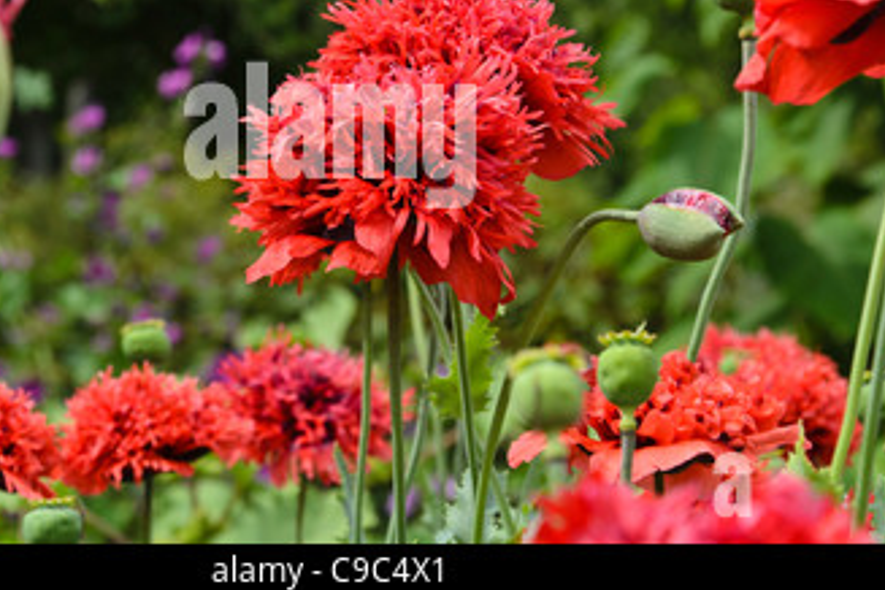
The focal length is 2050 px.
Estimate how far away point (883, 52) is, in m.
0.615
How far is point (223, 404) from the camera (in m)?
0.906
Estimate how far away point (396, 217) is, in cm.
64.2
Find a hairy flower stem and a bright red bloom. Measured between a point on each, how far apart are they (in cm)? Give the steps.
Hairy flower stem: pixel (880, 277), depth ≈ 61.9 cm
Bright red bloom: pixel (688, 515), depth ≈ 50.3 cm
Offset across the image ≈ 9.4 cm
Depth offset = 61.9 − 50.3 = 11.6 cm
Straight-line distance = √(offset across the image² + depth offset²) = √(9.4² + 11.6²) = 14.9 cm
